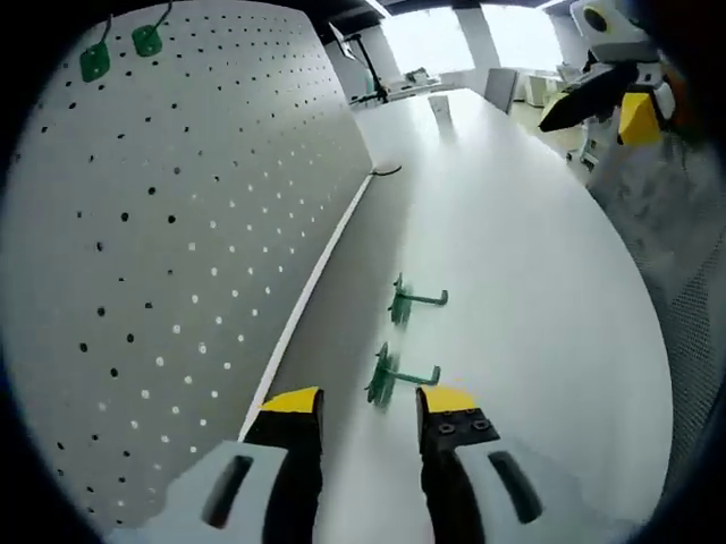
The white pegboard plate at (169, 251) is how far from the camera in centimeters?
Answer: I'd say 11.7 centimeters.
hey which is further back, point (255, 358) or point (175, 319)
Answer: Looks like point (255, 358).
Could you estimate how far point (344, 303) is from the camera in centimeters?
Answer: Close to 22.7 centimeters.
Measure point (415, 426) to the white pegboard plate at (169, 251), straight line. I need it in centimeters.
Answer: That's roughly 19.6 centimeters.
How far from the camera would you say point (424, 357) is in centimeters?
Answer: Its depth is about 16.2 centimeters.
